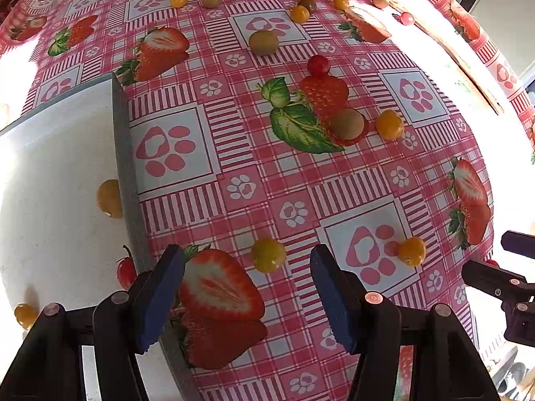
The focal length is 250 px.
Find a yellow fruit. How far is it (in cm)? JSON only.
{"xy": [268, 251], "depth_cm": 14.8}
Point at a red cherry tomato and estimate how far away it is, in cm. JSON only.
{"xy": [317, 64], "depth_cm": 19.6}
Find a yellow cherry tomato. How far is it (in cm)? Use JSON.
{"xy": [411, 251], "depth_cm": 14.6}
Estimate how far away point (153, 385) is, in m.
0.12
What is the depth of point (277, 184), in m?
0.18
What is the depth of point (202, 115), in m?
0.20
